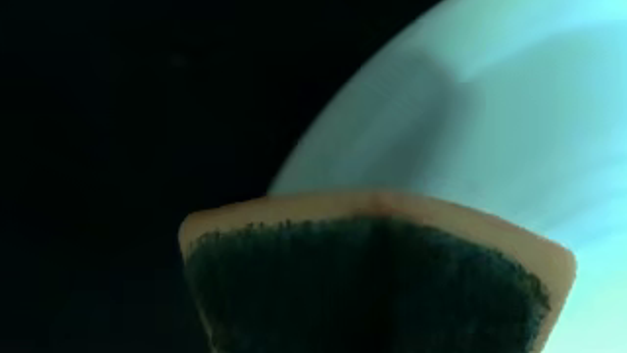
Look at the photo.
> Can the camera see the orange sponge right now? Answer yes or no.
yes
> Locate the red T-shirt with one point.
no red T-shirt in this image
